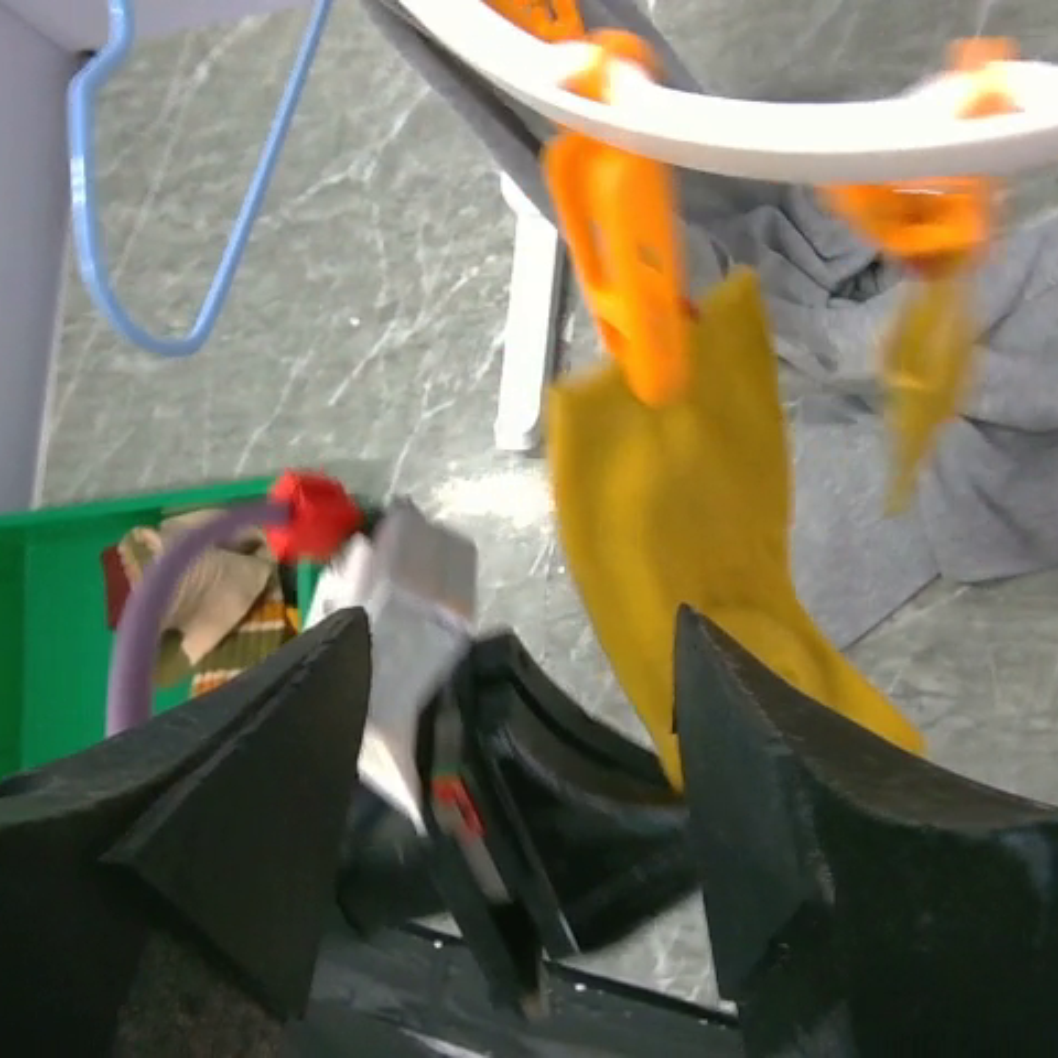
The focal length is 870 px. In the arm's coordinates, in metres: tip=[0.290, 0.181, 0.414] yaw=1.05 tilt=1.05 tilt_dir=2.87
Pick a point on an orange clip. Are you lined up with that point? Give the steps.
Orange clip: at (611, 197)
Going straight down, the gripper lands at: (638, 631)
Error right in the picture ≈ 0.016 m, ignoring height (the point only appears left of the landing spot because of the viewpoint)
Error up in the picture ≈ 0.078 m
Picture right, in the arm's axes = (cos(yaw), sin(yaw)) = (cos(1.05), sin(1.05)) = (0.498, 0.867)
Picture up, in the arm's axes = (-sin(yaw), cos(yaw)) = (-0.867, 0.498)
Move = error right · picture right + error up · picture up = 0.016 · (0.498, 0.867) + 0.078 · (-0.867, 0.498) = (-0.060, 0.053) m
Target = tip + move = (0.290, 0.181) + (-0.060, 0.053) = (0.230, 0.234) m
Distance to move = √((-0.060)² + 0.053²) = 0.080 m
Lined up (within 0.02 m)? 0.080 ≥ 0.02, so no
